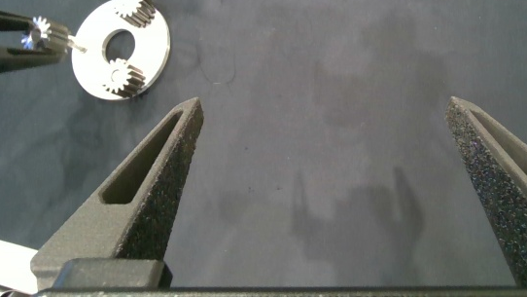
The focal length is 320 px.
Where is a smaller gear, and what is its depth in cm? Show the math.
Pixel: (48, 35)
Endpoints: (44, 47), (47, 19)
Span in pixels = √((47 - 44)² + (47 - 19)²) = 28 px
Real span ≈ 3.1 cm
Distance from the camera = focal length × real span / span in pixels = 320 × 3.1 / 28 = 35.4 cm
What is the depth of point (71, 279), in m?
0.063
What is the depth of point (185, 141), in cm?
10.8
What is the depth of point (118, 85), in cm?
37.2
